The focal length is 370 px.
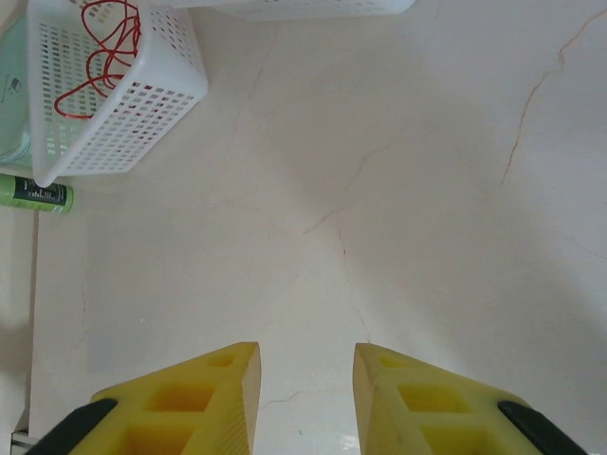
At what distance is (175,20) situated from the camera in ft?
1.261

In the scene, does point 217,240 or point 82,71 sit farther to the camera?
point 82,71

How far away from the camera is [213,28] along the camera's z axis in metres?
0.439

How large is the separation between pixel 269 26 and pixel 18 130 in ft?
1.453

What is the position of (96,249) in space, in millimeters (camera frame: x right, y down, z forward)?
(-308, 33, 556)

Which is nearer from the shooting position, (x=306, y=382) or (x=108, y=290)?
(x=306, y=382)

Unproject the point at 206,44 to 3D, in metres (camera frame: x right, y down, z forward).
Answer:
(-0.115, -0.220, 0.445)

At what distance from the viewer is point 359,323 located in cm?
28.4

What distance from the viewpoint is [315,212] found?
320 mm

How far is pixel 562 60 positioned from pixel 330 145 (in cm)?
16.7

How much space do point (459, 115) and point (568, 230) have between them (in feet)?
0.332

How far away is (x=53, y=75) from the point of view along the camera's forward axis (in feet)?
1.696

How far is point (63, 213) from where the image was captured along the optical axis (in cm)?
64.6

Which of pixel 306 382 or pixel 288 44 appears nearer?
pixel 306 382

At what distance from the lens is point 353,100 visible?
310 millimetres

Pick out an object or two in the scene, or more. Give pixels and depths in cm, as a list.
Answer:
- table (427, 190): 26.4 cm

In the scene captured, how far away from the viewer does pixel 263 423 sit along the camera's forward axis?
32.9cm

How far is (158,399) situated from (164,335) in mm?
397
